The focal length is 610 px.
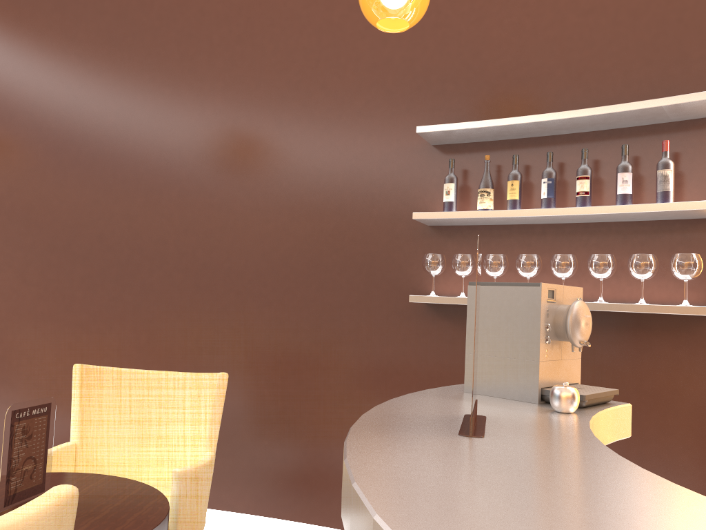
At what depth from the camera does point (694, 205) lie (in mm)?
2457

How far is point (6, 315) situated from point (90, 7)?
2.06 m

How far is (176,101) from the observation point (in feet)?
12.6

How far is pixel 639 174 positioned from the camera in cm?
283

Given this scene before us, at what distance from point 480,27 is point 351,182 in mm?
1083

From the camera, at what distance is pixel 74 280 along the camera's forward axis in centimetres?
386

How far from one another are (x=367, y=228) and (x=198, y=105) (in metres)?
1.36

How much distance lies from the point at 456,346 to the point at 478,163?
0.97m

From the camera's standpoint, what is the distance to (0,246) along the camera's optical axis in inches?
154

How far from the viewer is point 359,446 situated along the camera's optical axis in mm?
1098

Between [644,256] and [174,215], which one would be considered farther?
[174,215]

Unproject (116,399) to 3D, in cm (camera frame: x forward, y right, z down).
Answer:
(288, -112, 64)

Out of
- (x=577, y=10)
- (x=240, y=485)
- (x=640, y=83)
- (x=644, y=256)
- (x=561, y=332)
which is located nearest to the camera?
(x=561, y=332)

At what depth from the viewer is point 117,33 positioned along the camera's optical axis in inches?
155

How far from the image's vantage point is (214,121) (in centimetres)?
379

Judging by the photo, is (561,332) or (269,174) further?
(269,174)

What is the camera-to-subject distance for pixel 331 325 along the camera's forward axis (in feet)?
11.5

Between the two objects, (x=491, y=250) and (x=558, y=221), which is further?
(x=491, y=250)

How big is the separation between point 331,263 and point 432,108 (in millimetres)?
1038

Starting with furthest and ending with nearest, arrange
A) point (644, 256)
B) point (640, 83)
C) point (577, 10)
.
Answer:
point (577, 10) → point (640, 83) → point (644, 256)

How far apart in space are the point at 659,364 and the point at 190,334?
2.56 meters

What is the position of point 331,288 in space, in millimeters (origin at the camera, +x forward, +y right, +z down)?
(3516, -125, 133)

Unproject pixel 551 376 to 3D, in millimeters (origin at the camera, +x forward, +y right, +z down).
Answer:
(1769, 576, 322)
